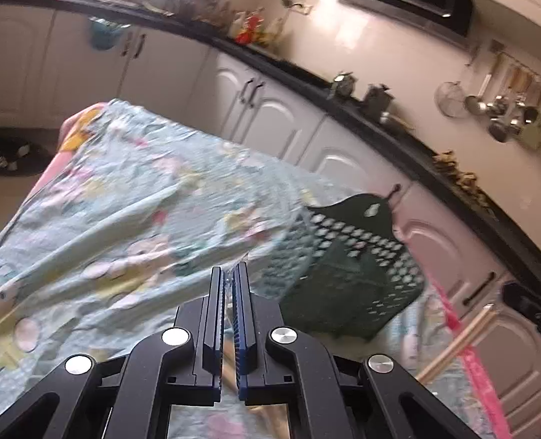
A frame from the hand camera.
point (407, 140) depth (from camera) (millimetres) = 1225
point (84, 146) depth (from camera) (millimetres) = 411
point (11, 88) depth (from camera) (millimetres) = 890
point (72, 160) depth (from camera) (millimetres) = 369
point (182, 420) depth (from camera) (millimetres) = 202
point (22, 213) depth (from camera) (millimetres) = 259
